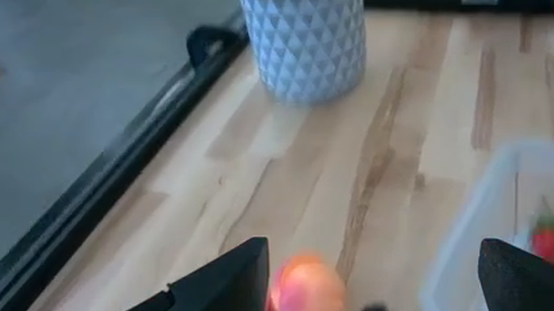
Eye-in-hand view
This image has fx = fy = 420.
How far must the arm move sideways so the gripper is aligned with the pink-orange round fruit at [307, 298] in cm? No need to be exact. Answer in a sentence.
To line the gripper up with the pink-orange round fruit at [307, 298], it needs to move 3 centimetres left.
